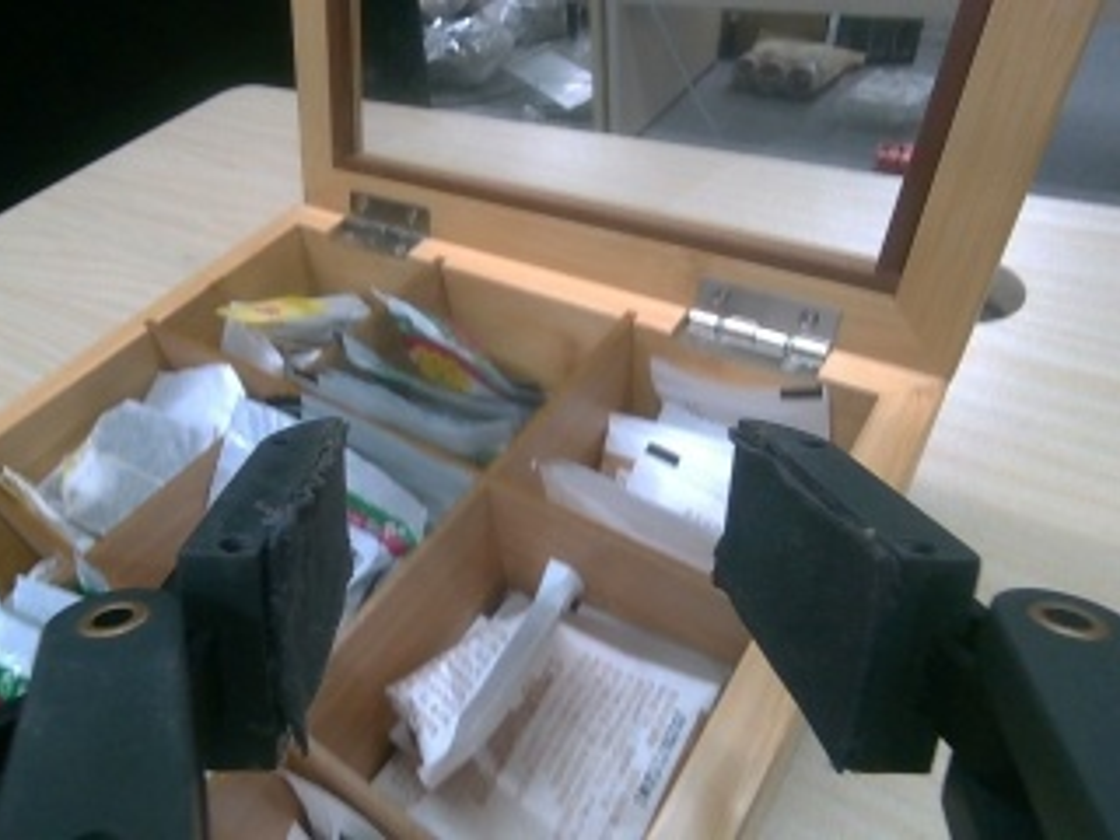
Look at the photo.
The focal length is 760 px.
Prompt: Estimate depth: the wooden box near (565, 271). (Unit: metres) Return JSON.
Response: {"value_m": 0.233}

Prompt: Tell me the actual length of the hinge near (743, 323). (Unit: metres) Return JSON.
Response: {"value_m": 0.037}

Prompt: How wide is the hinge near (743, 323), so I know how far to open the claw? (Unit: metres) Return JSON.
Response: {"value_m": 0.018}

